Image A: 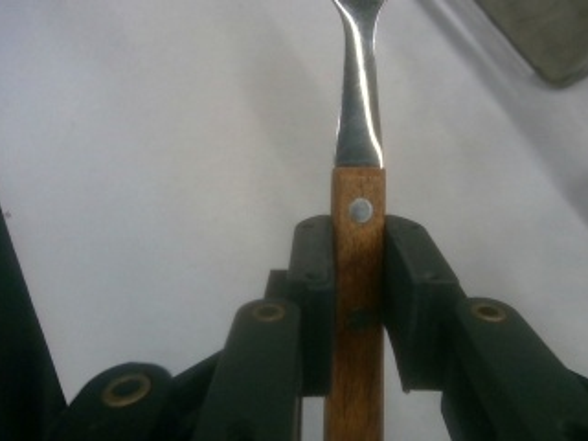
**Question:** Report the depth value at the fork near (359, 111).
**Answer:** It's 9 centimeters away.

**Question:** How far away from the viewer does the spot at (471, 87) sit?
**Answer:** The camera is 18 centimeters from the spot at (471, 87).

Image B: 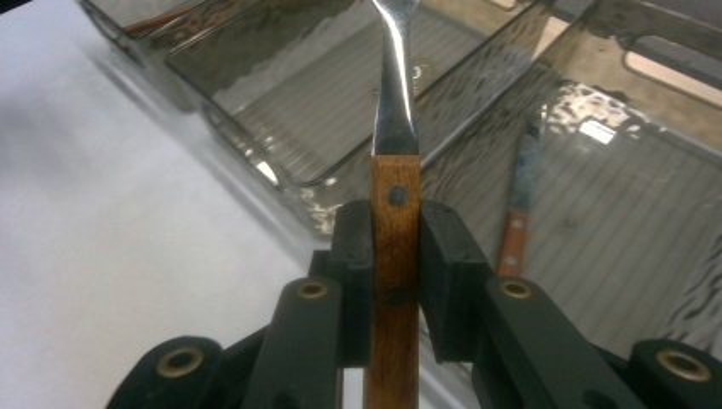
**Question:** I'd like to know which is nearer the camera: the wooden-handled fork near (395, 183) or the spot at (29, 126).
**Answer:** The wooden-handled fork near (395, 183) is nearer.

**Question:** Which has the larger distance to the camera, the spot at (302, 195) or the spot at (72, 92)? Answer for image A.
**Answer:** The spot at (72, 92).

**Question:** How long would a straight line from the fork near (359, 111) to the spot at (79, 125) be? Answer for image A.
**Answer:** approx 16 centimeters

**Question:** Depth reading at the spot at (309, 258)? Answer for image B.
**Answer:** Close to 25 centimeters.

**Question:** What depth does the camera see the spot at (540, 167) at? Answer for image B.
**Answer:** Its depth is about 28 centimeters.

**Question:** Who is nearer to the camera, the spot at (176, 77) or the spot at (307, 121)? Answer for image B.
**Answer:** The spot at (176, 77) is nearer the lens.

